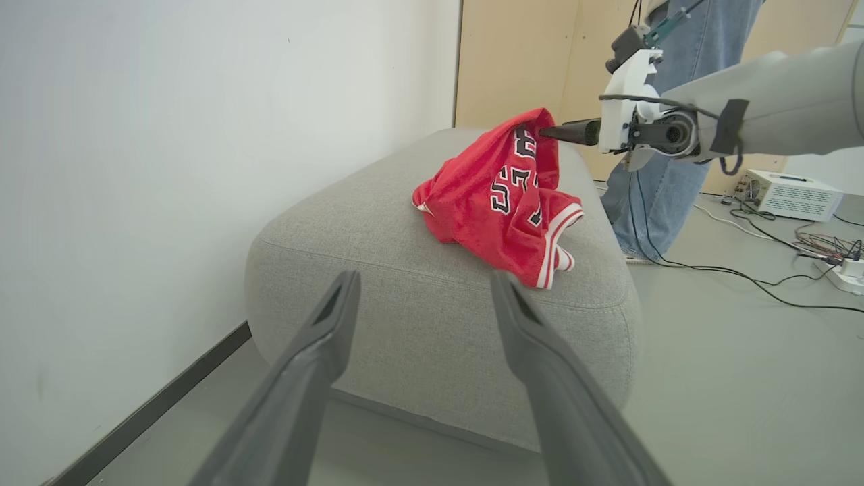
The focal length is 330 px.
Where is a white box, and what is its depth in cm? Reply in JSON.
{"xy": [790, 192], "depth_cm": 147.1}
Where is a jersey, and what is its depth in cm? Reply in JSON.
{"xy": [486, 208], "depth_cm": 36.6}
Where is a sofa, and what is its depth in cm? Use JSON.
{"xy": [418, 337], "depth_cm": 40.5}
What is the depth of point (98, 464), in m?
0.477
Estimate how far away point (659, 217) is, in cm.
94.5
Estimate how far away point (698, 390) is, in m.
0.653
